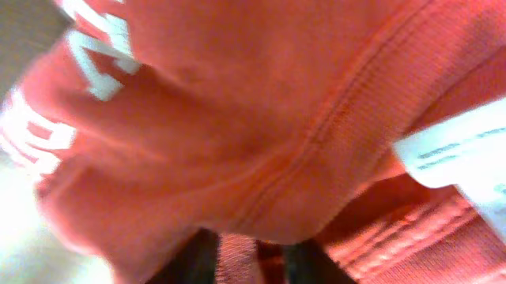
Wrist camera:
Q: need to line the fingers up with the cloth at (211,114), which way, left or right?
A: left
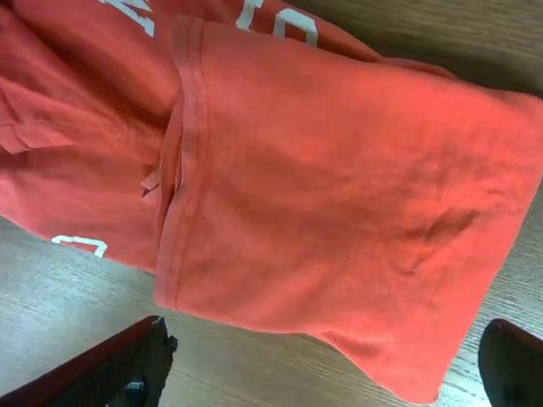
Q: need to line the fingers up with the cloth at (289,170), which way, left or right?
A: left
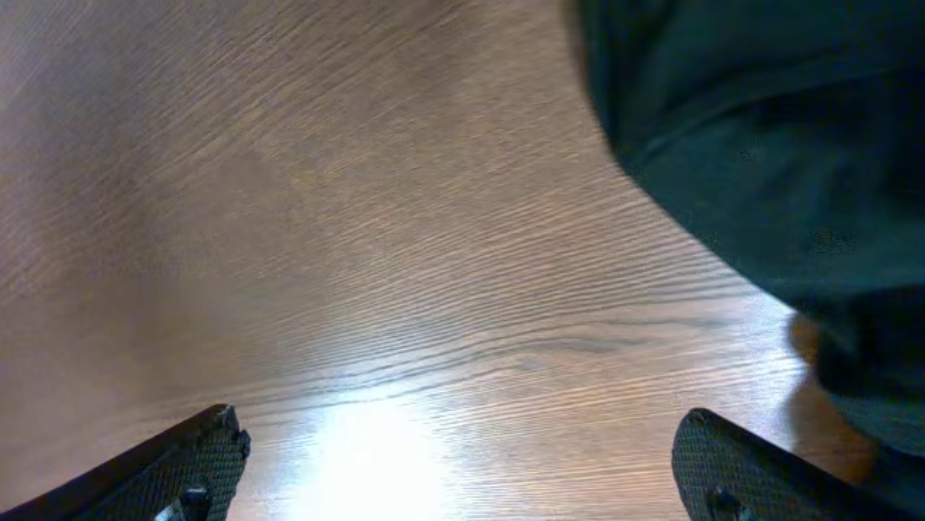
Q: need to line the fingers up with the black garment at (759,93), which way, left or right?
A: right
